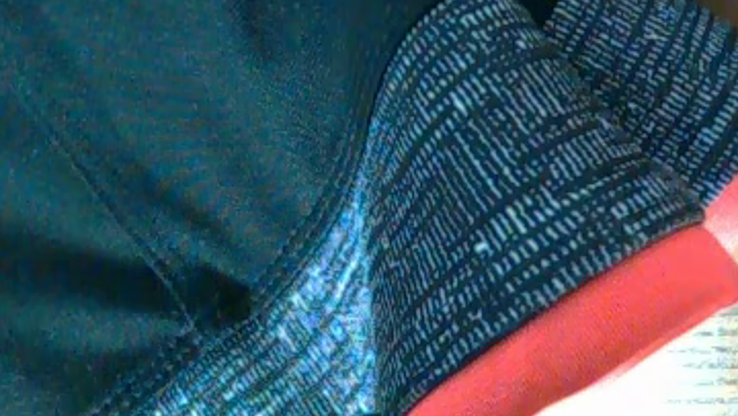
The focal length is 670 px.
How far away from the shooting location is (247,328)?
0.169m

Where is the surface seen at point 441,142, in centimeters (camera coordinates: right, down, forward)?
(1.1, -1.0, 9.7)

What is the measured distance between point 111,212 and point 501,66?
0.116 m

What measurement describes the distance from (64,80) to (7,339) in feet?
0.245

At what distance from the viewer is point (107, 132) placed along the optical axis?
16.6 centimetres

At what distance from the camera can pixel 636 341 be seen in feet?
0.266

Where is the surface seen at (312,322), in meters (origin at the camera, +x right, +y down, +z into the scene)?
(-0.013, 0.028, 0.163)

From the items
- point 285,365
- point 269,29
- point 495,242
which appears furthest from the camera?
point 285,365

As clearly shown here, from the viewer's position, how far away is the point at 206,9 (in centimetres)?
14.5

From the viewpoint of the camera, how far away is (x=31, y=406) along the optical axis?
18.6 cm

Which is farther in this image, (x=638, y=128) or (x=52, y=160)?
(x=52, y=160)

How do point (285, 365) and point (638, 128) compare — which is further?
point (285, 365)

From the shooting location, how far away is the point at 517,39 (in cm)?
10.1

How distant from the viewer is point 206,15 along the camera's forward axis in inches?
5.72

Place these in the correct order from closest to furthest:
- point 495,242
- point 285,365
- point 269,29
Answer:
point 495,242 < point 269,29 < point 285,365

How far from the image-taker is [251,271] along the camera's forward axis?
169mm

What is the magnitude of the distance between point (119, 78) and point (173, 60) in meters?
0.016

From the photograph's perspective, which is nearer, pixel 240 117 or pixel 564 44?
pixel 564 44

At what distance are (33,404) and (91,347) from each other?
25 mm

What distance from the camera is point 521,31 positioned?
0.339ft

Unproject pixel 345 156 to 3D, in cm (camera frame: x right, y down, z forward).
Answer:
(-0.5, -1.1, 14.8)

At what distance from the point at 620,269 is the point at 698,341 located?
8.4 centimetres

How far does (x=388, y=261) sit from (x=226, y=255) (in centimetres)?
7.9
